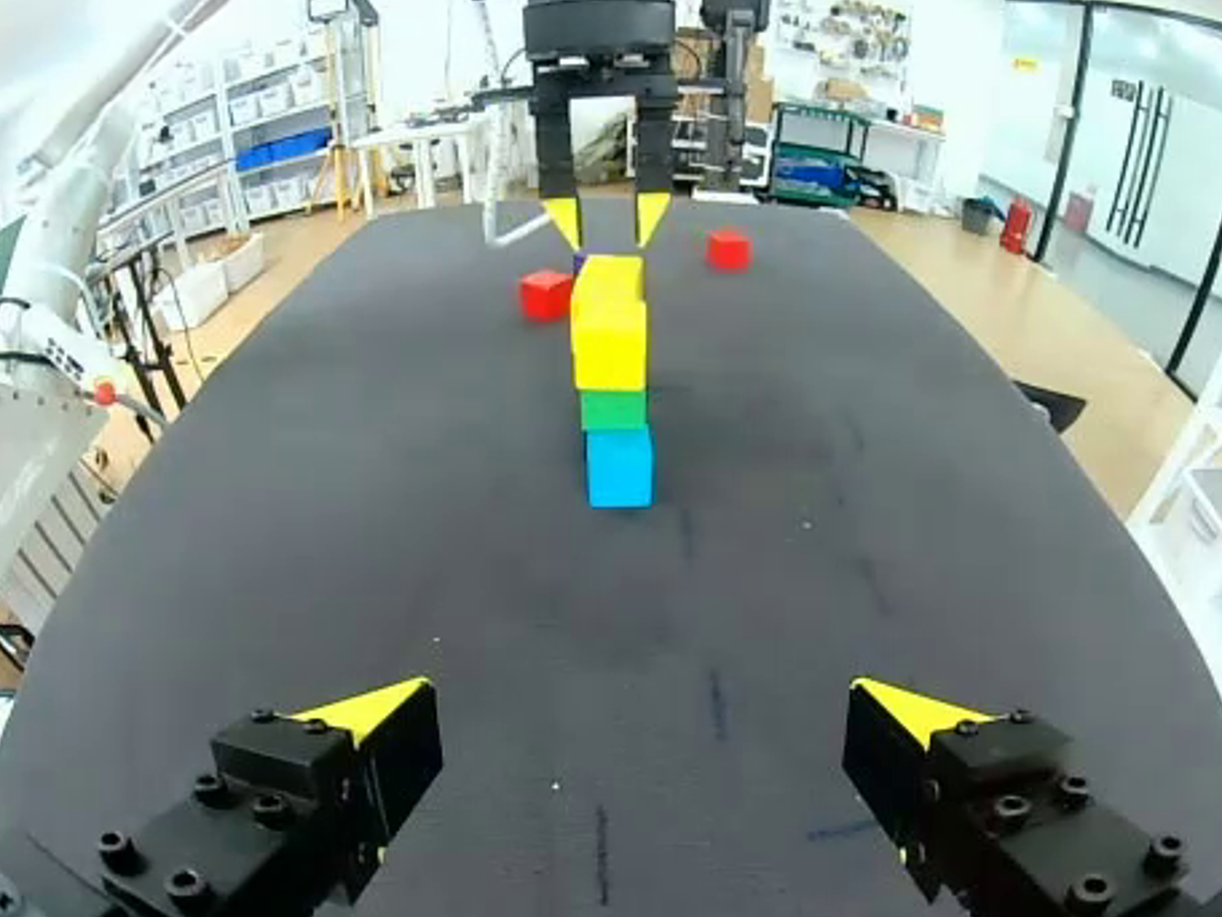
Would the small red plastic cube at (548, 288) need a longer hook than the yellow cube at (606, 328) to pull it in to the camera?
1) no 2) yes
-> 2
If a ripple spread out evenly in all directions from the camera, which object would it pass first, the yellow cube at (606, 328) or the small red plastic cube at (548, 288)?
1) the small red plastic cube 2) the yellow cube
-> 2
